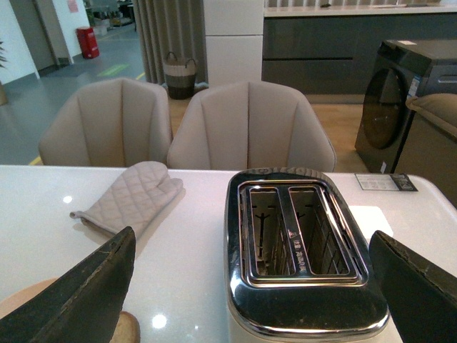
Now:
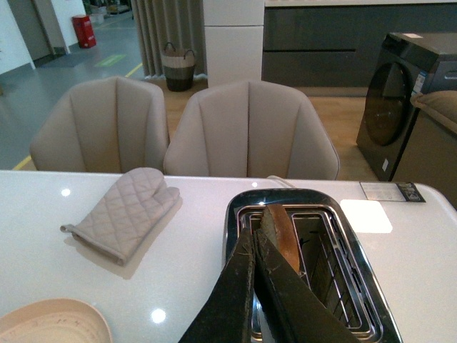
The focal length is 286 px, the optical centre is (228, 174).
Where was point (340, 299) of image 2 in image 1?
[332, 258]
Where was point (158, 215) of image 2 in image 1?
[162, 202]
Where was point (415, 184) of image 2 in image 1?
[408, 175]
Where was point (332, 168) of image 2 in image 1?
[328, 162]
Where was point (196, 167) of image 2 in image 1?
[198, 162]
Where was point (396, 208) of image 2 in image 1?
[390, 196]
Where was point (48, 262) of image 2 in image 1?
[59, 245]
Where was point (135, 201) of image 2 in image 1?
[140, 191]
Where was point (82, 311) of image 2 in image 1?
hidden
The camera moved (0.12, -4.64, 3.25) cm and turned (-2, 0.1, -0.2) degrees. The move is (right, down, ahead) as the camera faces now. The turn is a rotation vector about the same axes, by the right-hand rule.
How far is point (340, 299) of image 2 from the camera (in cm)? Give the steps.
Match in image 1: (332, 258)
Lens distortion: small
Corrected for the turn = (332, 258) rotated by (2, -0.1, 0.2) degrees = (330, 248)
Disparity in y = 248 − 299 = -51 px
Pixels from centre = 248 − 174 = 74 px
Depth = (focal length × move down − pixels from centre × move ahead) ÷ disparity = (286 × (-4.64) − 74 × 3.25) ÷ (-51) = (-1327.04 − 240.5) ÷ (-51) = -1567.54 ÷ (-51) = 30.7 cm
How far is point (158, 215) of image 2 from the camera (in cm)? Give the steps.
Match in image 1: (162, 202)
Lens distortion: small
Corrected for the turn = (162, 202) rotated by (2, -0.1, 0.2) degrees = (162, 192)
Disparity in y = 192 − 215 = -23 px
Pixels from centre = 192 − 174 = 18 px
Depth = (focal length × move down − pixels from centre × move ahead) ÷ disparity = (286 × (-4.64) − 18 × 3.25) ÷ (-23) = (-1327.04 − 58.5) ÷ (-23) = -1385.54 ÷ (-23) = 60.2 cm
